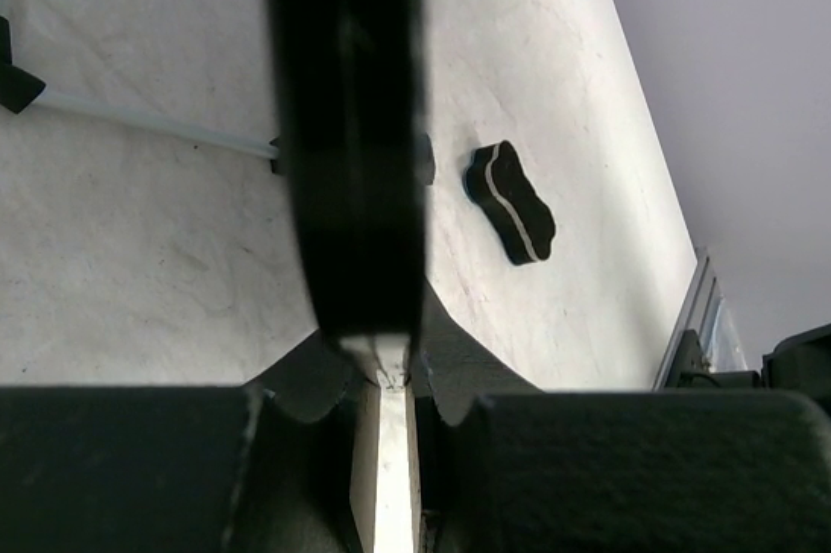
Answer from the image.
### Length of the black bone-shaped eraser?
7.3 centimetres

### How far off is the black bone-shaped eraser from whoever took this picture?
32.5 centimetres

